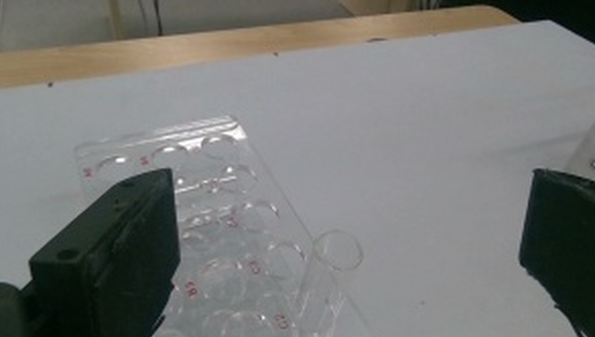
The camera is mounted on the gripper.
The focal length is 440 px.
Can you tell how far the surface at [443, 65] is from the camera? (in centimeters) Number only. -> 45.6
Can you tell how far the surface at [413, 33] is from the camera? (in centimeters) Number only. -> 55.1
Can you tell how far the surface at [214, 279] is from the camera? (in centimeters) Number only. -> 16.2
